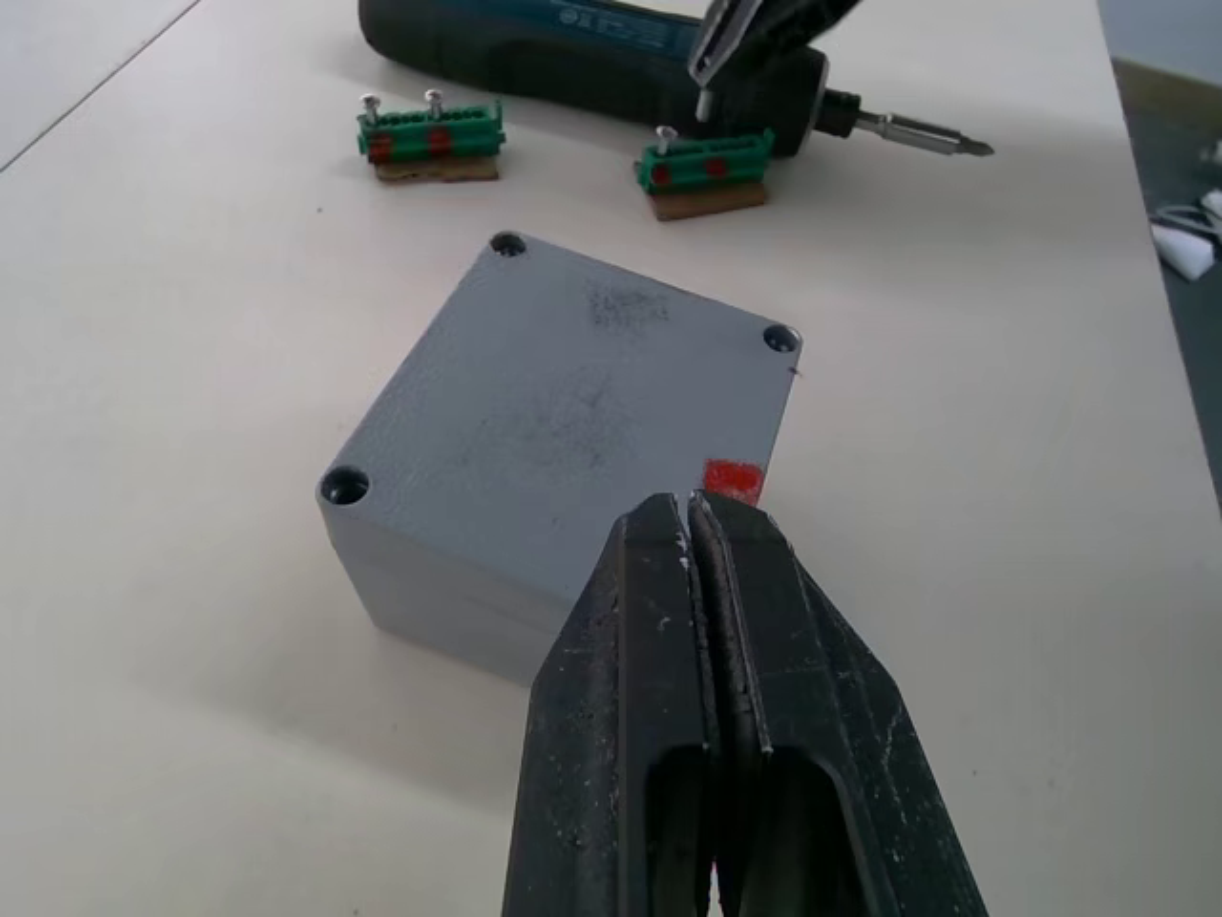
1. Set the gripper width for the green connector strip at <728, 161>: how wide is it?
It's about 1.5cm across.
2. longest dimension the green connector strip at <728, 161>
4.4cm end to end.
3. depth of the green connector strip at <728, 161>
It's about 23.9cm away.
